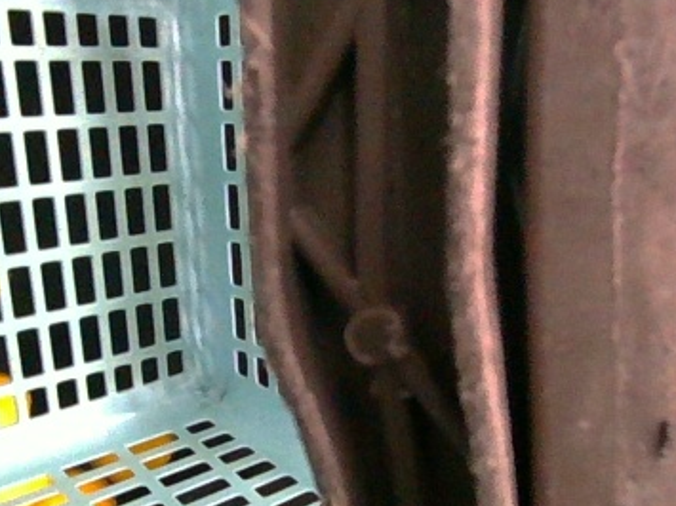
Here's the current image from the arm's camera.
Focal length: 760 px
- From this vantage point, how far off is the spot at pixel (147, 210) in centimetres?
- about 34.9 centimetres
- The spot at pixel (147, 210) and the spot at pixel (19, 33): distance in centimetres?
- about 8.7 centimetres
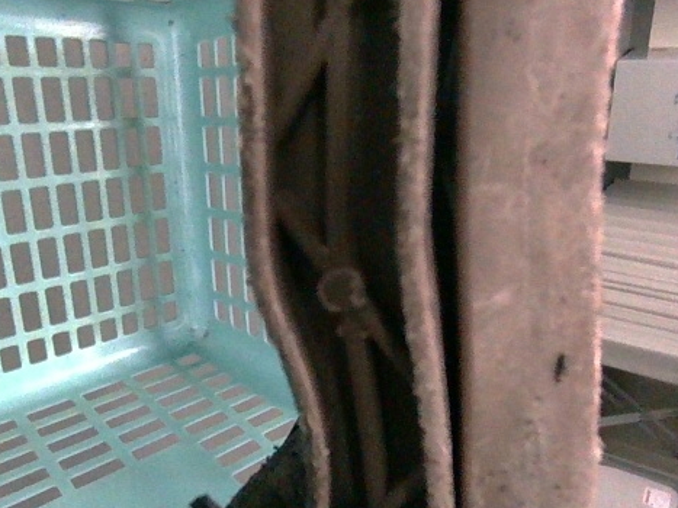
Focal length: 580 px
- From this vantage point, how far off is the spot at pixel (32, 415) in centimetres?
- about 30.3 centimetres
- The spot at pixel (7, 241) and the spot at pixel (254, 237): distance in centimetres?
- about 25.8 centimetres
